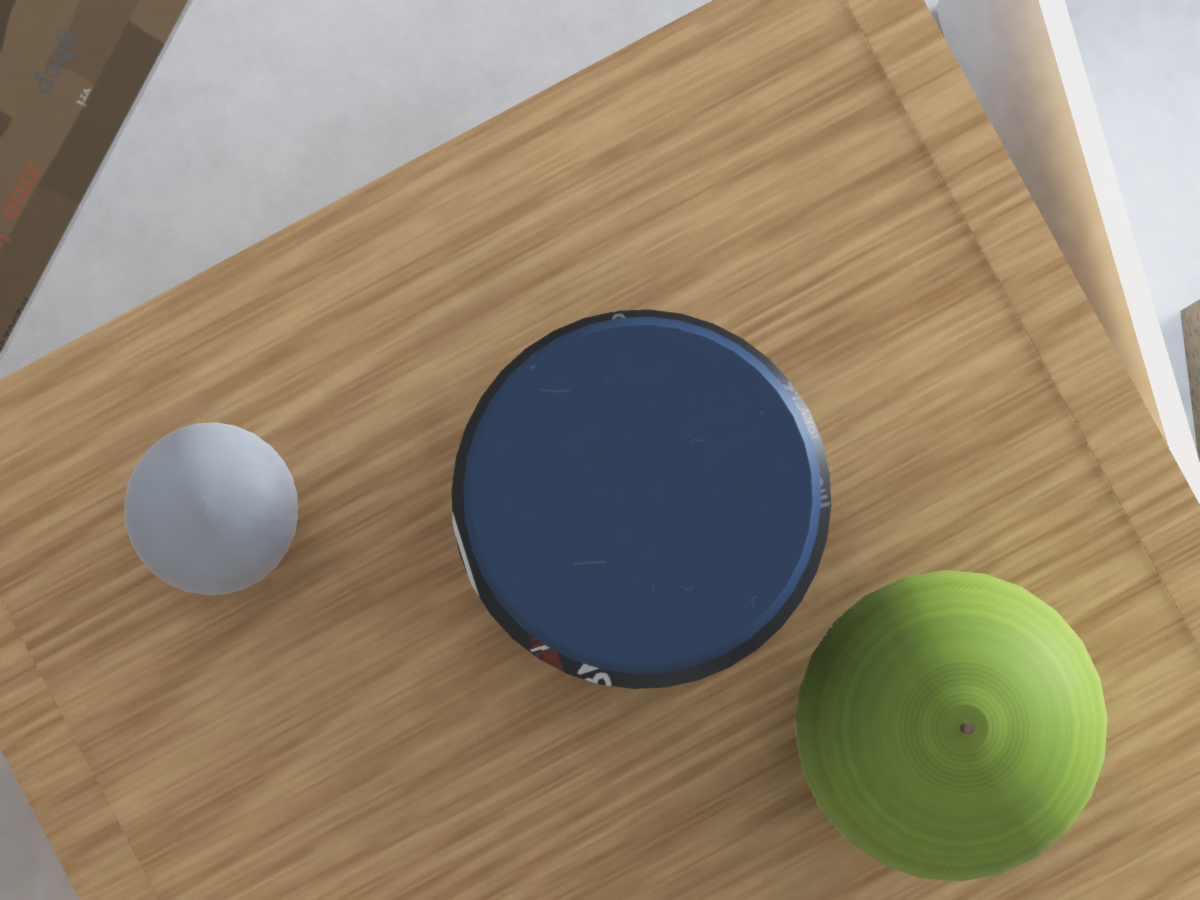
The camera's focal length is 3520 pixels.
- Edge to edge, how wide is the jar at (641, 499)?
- 8.5 centimetres
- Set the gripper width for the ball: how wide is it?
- 4.2 centimetres
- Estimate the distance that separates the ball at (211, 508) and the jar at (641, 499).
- 12.6 centimetres
